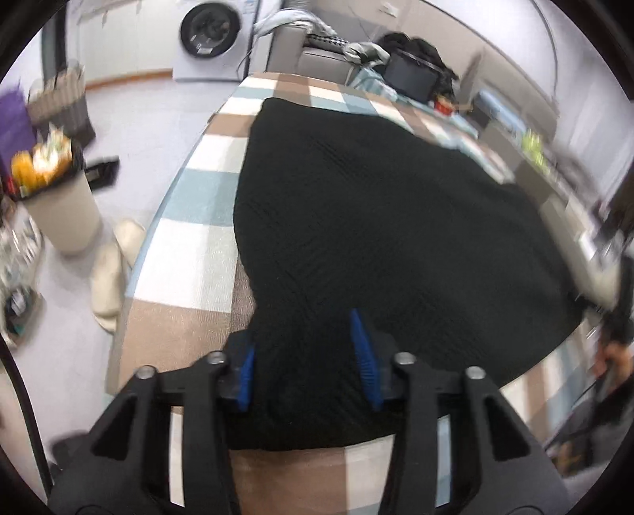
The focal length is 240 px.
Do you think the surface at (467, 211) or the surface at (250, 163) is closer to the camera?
The surface at (250, 163), I think.
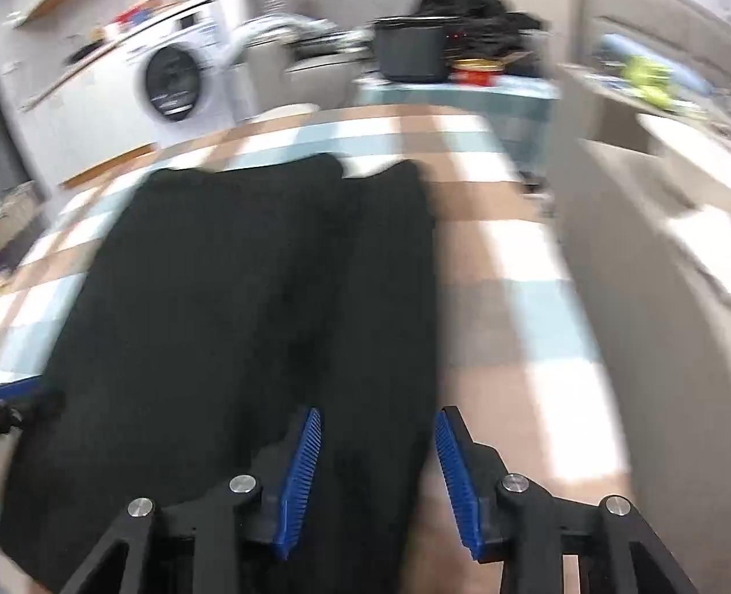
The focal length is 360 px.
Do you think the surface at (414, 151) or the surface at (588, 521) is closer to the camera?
The surface at (588, 521), I think.
